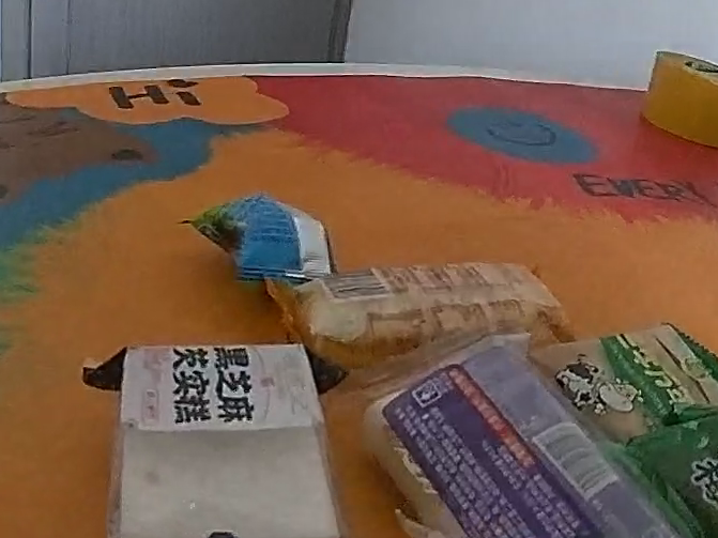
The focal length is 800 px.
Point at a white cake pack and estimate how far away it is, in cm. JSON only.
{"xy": [226, 469], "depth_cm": 17.6}
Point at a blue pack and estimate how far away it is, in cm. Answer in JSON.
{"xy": [262, 233], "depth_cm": 26.3}
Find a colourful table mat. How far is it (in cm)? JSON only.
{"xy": [70, 259], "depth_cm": 28.2}
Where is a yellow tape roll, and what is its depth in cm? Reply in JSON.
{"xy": [698, 98], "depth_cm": 53.1}
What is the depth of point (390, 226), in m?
0.345
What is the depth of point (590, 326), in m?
0.305
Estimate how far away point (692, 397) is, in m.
0.237
